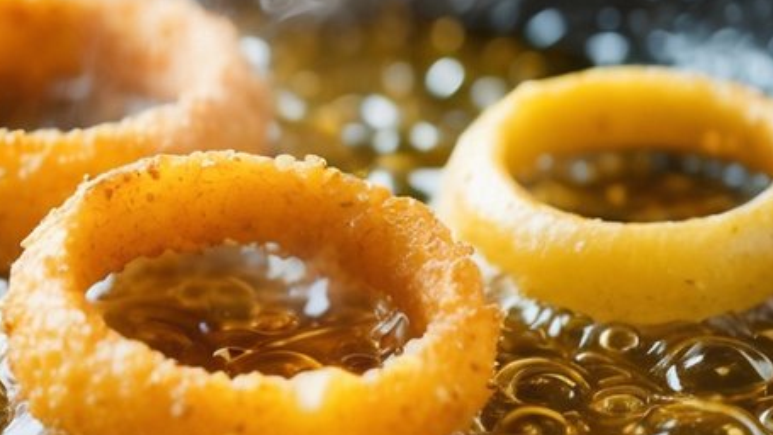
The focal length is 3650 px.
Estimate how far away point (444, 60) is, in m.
0.699
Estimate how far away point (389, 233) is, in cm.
60.2
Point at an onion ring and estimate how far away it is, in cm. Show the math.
Pixel: (250, 405)
Endpoints: (2, 315), (493, 350)
Span in pixels = √((493 − 2)² + (350 − 315)²) = 492 px
Actual span ≈ 7.8 cm
Distance = focal length × actual span / span in pixels = 3650 × 7.8 / 492 = 57.9 cm
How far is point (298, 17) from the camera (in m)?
0.709
